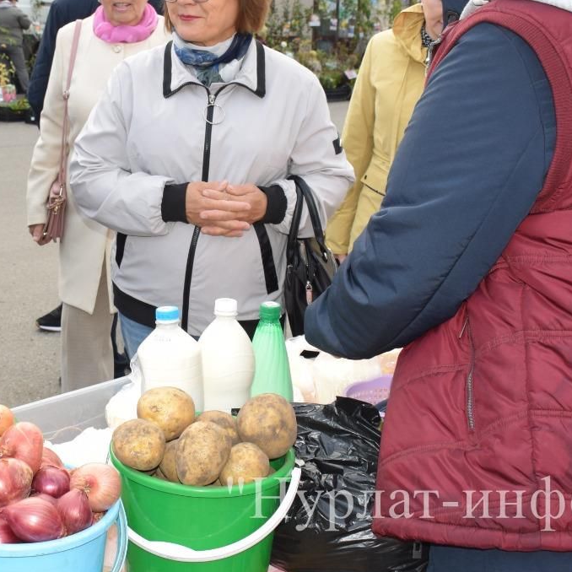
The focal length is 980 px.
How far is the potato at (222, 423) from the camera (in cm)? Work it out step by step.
Endpoints: (202, 412), (240, 440)
Real size ≈ 9.0 cm
Size in pixels = √((240 − 202)² + (440 − 412)²) = 47 px
Depth = focal length × real size ÷ size in pixels = 980 × 9.0 ÷ 47 = 187.7 cm
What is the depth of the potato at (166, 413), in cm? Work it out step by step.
Endpoints: (144, 392), (186, 428)
Real size ≈ 10.6 cm
Size in pixels = √((186 − 144)² + (428 − 392)²) = 55 px
Depth = focal length × real size ÷ size in pixels = 980 × 10.6 ÷ 55 = 188.9 cm
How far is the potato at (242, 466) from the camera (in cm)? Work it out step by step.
Endpoints: (221, 471), (272, 470)
Real size ≈ 9.2 cm
Size in pixels = √((272 − 221)² + (471 − 470)²) = 51 px
Depth = focal length × real size ÷ size in pixels = 980 × 9.2 ÷ 51 = 176.8 cm
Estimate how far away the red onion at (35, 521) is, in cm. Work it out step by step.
Endpoints: (4, 518), (61, 518)
Real size ≈ 8.8 cm
Size in pixels = 61 − 4 = 57 px
Depth = focal length × real size ÷ size in pixels = 980 × 8.8 ÷ 57 = 151.3 cm
